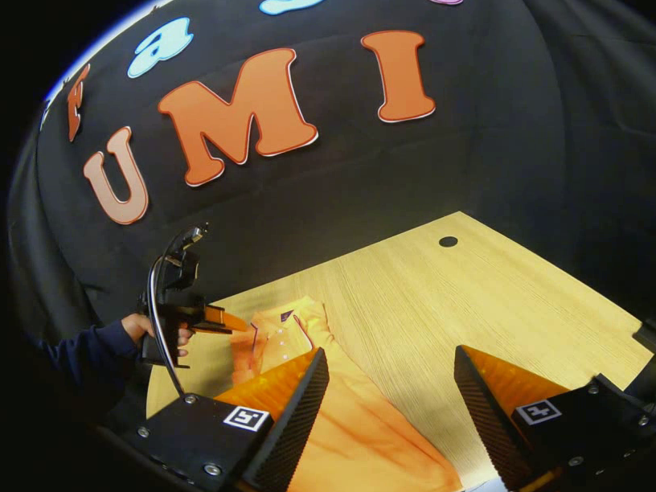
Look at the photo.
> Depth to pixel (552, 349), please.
244 millimeters, roughly.
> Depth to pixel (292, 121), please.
521 millimeters, roughly.
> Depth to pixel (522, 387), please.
72 millimeters, roughly.
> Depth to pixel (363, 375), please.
363 millimeters, roughly.
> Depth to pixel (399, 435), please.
245 millimeters, roughly.
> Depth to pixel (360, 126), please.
545 millimeters, roughly.
